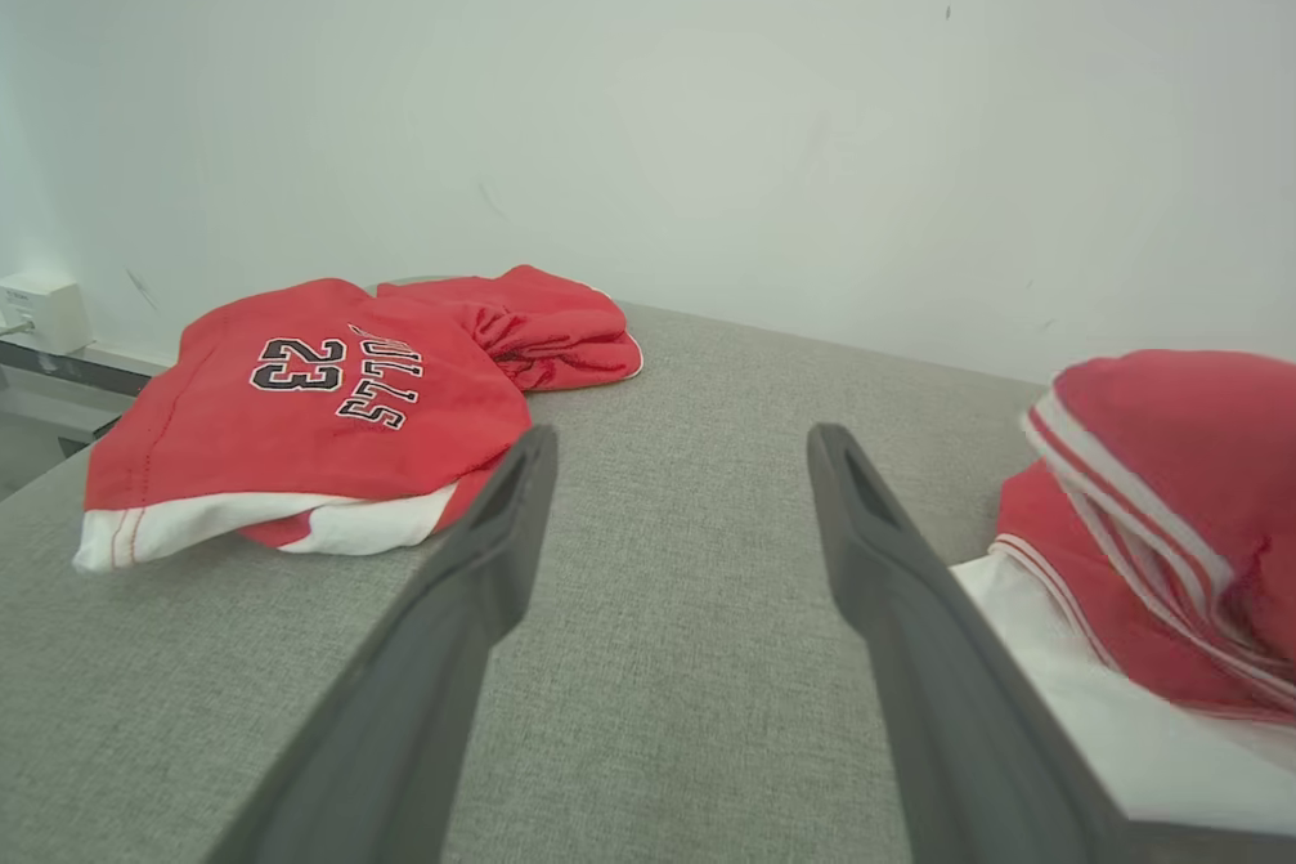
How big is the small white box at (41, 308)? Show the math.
Real size ≈ 10.1 cm
Edge pixels: (32, 273), (54, 352)
Apparent size = √((54 - 32)² + (352 - 273)²) = 82 px
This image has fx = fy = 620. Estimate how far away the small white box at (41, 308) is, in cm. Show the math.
Distance = focal length × real size / apparent size = 620 × 10.1 / 82 = 76.4 cm
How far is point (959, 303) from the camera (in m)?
0.61
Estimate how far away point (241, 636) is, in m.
0.20
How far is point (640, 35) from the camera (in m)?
0.54
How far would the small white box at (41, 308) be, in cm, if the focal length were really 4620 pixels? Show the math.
Distance = focal length × real size / apparent size = 4620 × 10.1 / 82 = 569.0 cm
